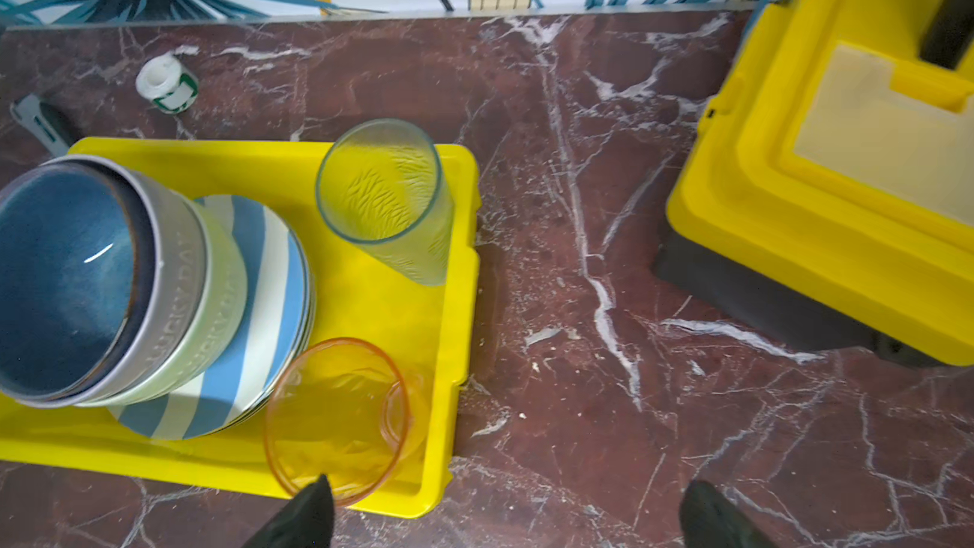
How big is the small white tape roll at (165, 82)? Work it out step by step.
Real size ≈ 5.3 cm
Edges: (150, 102), (185, 67)
Size in the image = √((185 - 150)² + (102 - 67)²) = 49 px
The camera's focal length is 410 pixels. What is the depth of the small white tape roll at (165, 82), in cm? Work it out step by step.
Depth = focal length × real size / size in the image = 410 × 5.3 / 49 = 44.3 cm
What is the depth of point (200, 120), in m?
0.48
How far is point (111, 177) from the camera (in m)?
0.26
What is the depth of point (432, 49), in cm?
46.7
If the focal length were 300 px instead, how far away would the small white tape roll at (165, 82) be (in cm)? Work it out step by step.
Depth = focal length × real size / size in the image = 300 × 5.3 / 49 = 32.4 cm
